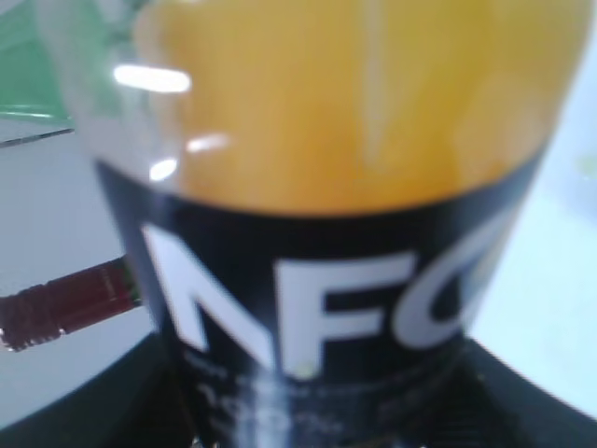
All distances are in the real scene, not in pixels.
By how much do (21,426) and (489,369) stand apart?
3.00 inches

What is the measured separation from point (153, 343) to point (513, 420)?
0.066 m

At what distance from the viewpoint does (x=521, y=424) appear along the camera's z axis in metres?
0.066

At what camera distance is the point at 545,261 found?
0.218 m

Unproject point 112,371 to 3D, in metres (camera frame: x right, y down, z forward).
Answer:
(-0.034, 0.029, 0.083)

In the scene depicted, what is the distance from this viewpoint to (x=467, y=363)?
0.086m

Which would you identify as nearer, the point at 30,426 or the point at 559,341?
the point at 30,426

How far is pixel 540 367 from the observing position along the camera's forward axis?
0.236 metres

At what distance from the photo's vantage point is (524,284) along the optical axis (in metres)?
0.232

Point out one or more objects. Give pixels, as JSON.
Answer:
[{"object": "bottle", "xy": [345, 215]}]

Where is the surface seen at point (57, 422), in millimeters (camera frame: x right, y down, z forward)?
(-35, 30, 67)

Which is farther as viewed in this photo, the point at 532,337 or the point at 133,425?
the point at 532,337

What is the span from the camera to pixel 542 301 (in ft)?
0.739

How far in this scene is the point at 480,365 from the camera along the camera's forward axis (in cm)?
8.5

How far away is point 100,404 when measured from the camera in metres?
0.072

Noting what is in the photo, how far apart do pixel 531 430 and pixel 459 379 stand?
0.020m

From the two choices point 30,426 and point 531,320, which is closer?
point 30,426
